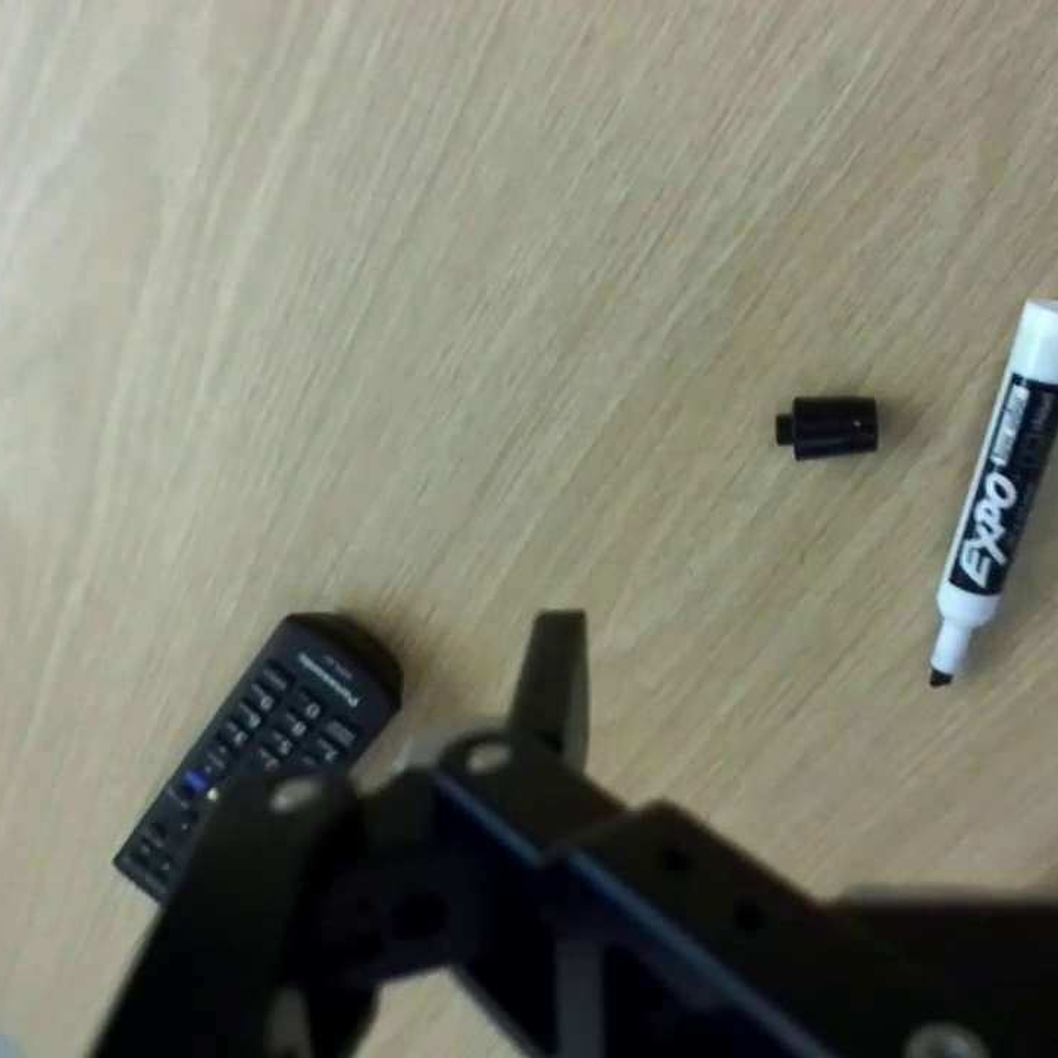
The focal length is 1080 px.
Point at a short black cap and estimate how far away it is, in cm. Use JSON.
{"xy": [830, 428], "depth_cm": 30.5}
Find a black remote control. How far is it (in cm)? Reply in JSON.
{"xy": [259, 736], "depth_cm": 39.0}
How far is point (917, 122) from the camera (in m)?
0.280
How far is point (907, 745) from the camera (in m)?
0.353
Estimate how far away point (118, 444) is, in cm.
38.7
